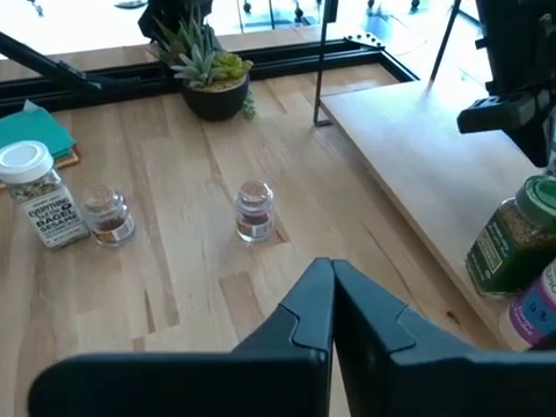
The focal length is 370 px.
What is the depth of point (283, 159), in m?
0.51
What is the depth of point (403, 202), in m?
0.40
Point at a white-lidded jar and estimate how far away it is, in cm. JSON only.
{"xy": [23, 163], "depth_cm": 31.8}
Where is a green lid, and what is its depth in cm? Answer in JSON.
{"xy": [553, 203], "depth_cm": 26.0}
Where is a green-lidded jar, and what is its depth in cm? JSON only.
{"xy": [535, 220], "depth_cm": 26.2}
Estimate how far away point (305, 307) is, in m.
0.07
